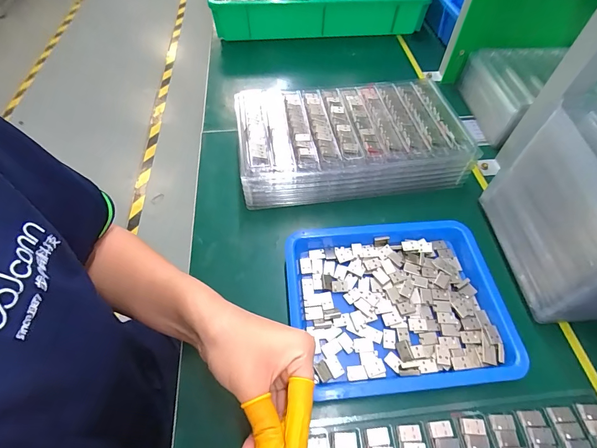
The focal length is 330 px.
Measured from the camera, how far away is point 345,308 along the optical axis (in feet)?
1.13

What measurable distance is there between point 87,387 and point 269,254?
8.53 inches

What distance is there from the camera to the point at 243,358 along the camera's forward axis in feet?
0.74

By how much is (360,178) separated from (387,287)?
136mm

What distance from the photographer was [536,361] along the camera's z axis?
32.3cm

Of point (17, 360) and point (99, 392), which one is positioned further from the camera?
point (99, 392)

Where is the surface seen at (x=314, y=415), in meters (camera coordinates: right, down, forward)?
(0.015, 0.174, 0.300)

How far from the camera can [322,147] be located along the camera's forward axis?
408 millimetres

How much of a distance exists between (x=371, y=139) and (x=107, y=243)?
0.32m

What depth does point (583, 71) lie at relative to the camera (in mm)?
347

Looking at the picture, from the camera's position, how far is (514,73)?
1.775 feet

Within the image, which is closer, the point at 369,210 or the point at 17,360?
the point at 17,360

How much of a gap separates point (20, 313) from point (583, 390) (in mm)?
452

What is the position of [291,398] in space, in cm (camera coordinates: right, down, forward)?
(-0.5, 11.7, 22.0)

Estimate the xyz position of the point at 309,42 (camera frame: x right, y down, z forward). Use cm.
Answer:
(2.5, -38.2, 68.7)

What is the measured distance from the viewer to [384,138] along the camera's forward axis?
41.9 cm

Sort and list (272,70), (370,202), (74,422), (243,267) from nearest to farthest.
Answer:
1. (74,422)
2. (243,267)
3. (370,202)
4. (272,70)

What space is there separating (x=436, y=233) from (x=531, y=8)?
0.45 meters

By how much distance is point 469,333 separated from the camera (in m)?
0.33

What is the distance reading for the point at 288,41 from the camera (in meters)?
0.68

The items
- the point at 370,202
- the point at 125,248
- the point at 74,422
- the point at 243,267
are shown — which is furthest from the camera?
the point at 370,202

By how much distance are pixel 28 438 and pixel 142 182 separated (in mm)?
1447
